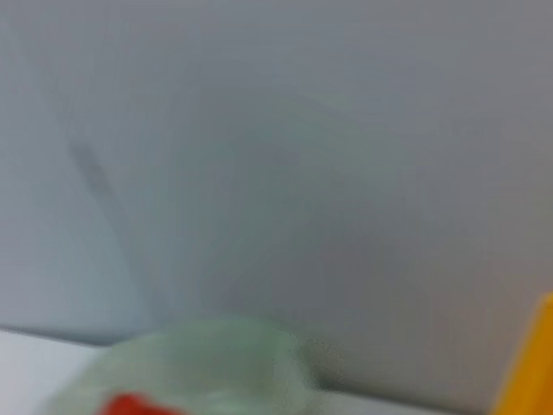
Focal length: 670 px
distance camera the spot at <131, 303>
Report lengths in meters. 0.667 m
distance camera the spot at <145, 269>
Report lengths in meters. 0.626 m
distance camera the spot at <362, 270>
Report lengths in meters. 0.478 m
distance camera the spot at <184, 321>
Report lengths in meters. 0.632 m
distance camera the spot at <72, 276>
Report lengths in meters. 0.697 m
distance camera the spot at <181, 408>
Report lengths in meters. 0.569 m
